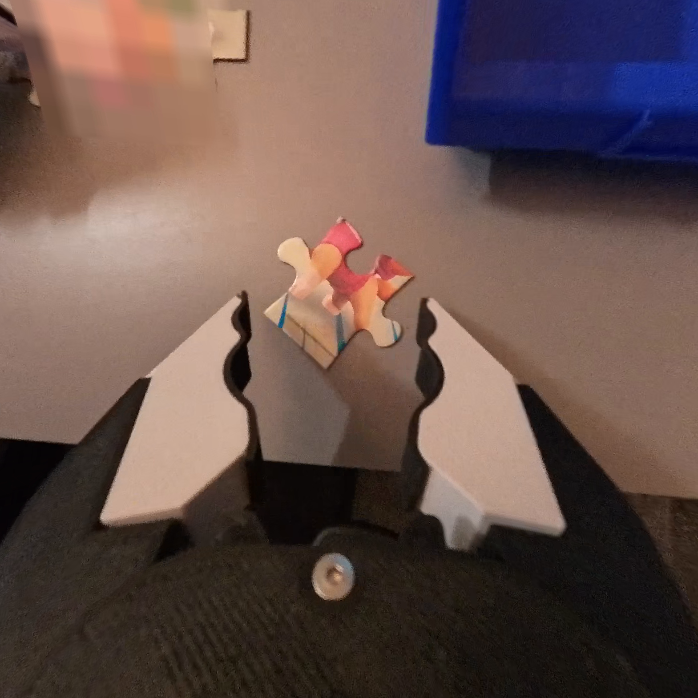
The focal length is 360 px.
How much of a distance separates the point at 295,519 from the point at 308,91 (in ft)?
0.79

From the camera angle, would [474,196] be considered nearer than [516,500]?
No

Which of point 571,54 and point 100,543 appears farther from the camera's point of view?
point 571,54

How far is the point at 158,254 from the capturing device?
0.17 metres

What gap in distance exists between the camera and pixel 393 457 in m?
0.17

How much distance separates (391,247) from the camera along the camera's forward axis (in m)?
0.16

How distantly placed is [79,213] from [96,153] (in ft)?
0.10

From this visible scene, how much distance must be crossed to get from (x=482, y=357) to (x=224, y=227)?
5.25 inches

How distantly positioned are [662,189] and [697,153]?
1.32 inches

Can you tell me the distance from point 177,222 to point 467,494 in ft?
0.57

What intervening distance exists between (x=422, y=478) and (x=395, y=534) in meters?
0.21

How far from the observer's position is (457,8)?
83 millimetres

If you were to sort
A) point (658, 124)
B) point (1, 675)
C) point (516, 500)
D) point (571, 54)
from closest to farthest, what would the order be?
point (1, 675)
point (516, 500)
point (658, 124)
point (571, 54)

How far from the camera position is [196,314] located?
17.1 cm

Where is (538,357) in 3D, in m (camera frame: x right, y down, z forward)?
(0.081, 0.003, 0.158)

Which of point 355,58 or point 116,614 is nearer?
point 116,614

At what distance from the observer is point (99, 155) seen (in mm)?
172

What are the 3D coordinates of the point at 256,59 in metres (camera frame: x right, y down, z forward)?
(-0.045, -0.141, 0.164)

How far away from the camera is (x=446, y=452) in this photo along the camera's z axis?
0.07 m

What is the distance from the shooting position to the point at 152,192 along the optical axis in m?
0.17

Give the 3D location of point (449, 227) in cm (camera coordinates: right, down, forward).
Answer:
(4.5, -5.5, 16.0)

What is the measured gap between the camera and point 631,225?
15.3 cm

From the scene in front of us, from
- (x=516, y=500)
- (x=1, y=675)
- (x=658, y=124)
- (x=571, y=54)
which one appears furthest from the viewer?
(x=571, y=54)
